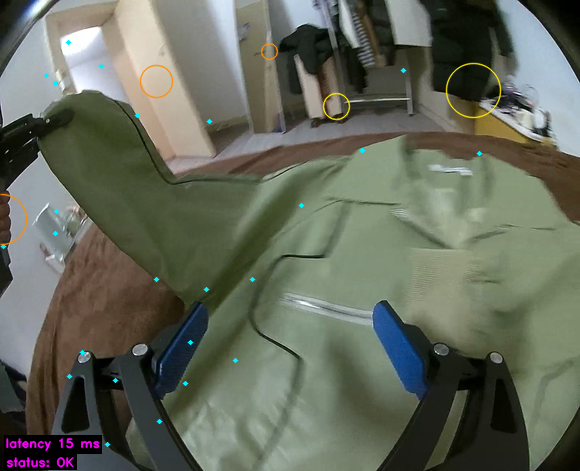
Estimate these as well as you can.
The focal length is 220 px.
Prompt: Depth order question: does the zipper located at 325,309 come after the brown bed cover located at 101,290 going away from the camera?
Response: Nope.

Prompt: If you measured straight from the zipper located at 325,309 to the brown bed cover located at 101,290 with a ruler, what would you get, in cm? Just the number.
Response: 37.7

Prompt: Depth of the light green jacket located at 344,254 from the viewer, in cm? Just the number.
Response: 21.5

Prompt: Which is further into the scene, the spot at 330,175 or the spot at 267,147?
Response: spot at 267,147

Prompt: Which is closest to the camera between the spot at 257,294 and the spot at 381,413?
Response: spot at 381,413

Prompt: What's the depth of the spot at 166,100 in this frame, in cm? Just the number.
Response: 136.0

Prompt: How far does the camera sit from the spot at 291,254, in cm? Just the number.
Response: 22.5

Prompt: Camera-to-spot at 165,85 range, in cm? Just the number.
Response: 122.1

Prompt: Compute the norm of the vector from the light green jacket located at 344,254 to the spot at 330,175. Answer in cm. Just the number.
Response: 12.8

